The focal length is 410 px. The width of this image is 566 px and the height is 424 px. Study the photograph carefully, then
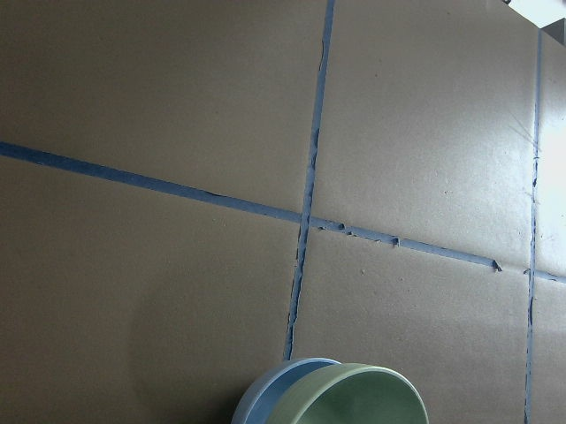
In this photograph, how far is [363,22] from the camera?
1.564 ft

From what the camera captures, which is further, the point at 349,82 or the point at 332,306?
the point at 349,82

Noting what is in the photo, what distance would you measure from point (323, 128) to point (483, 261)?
11.42 inches

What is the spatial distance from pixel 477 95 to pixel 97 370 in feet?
1.83

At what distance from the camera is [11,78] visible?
0.983ft

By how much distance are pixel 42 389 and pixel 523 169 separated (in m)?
0.64

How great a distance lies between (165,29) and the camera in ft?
1.18

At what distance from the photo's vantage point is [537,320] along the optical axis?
0.59 m

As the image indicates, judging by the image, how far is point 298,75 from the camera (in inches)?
16.70

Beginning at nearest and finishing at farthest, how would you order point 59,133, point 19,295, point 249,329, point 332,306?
point 19,295 < point 59,133 < point 249,329 < point 332,306

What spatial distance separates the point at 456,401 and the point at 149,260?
0.40m

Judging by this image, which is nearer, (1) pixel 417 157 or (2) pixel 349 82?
(2) pixel 349 82

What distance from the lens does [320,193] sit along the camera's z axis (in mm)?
425

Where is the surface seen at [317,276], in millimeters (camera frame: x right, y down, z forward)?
(34, 62, 414)

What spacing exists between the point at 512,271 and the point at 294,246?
352 millimetres

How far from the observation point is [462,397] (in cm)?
49.9

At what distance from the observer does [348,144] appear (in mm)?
448

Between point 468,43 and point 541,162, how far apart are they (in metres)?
0.22

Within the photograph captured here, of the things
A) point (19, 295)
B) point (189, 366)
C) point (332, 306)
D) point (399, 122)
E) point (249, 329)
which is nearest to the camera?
point (19, 295)

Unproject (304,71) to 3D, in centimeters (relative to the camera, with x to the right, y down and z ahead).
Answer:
(2.2, -14.8, 42.8)

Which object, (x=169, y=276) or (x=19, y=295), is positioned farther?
(x=169, y=276)

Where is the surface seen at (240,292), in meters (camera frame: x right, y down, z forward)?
(-0.038, 0.071, 0.372)

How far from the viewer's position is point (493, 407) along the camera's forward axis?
52.4 centimetres
